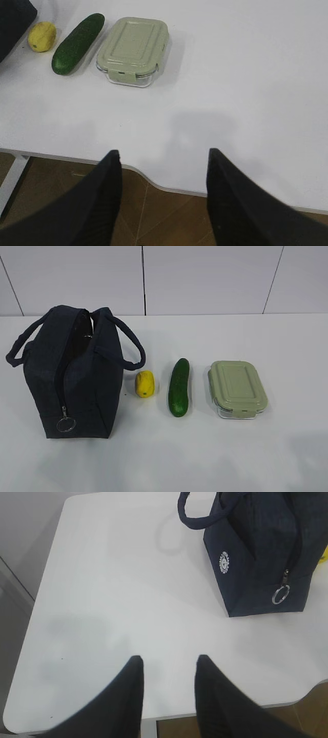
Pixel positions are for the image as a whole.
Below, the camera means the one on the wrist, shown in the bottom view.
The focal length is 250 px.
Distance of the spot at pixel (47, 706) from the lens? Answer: The camera is 354 millimeters from the spot at pixel (47, 706).
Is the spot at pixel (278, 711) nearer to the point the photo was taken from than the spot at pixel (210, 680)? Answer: no
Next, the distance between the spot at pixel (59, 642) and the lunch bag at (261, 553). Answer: Around 333 millimeters.
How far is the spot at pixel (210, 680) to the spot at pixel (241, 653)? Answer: I'd say 305 millimeters.
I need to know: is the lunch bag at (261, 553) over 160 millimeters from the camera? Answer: yes
